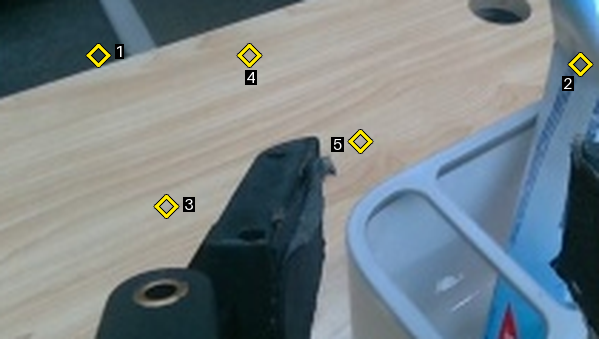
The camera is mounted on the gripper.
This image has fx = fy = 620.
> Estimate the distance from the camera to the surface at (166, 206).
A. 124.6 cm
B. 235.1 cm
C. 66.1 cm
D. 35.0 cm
D. 35.0 cm
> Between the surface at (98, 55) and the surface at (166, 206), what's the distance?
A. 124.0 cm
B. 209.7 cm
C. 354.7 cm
A. 124.0 cm
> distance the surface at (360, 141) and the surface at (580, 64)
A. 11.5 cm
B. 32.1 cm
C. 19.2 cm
C. 19.2 cm
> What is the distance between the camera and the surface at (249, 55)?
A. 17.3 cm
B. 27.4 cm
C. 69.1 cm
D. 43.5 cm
D. 43.5 cm
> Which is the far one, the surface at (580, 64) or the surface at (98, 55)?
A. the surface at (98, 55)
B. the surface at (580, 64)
A. the surface at (98, 55)
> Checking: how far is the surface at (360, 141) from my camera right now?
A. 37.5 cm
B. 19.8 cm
A. 37.5 cm
